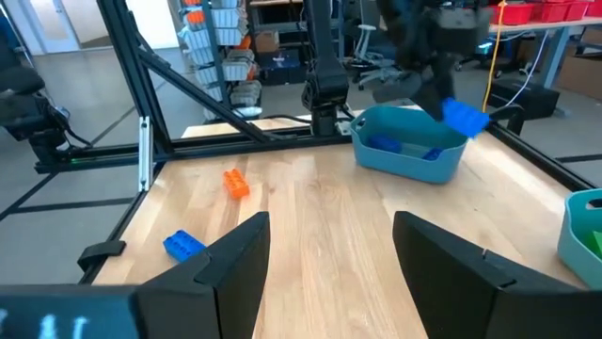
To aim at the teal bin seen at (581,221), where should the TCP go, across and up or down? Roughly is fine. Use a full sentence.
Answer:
The alignment correction needed for the teal bin seen at (581,221) in the gripper's frame is 33 cm right and 13 cm down.
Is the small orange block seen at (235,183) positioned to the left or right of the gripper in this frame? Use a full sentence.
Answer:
In this image, the small orange block seen at (235,183) sits on the gripper's left.
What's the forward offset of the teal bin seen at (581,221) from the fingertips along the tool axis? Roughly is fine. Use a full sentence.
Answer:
Projected onto the approach axis, the distance from the fingertips to the teal bin seen at (581,221) comes to 23 cm.
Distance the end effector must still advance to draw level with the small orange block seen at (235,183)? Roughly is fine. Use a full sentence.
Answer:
For the fingertips to be even with the small orange block seen at (235,183), the arm must advance 40 cm.
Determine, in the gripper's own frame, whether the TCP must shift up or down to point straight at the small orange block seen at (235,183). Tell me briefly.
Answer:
You'd move down.
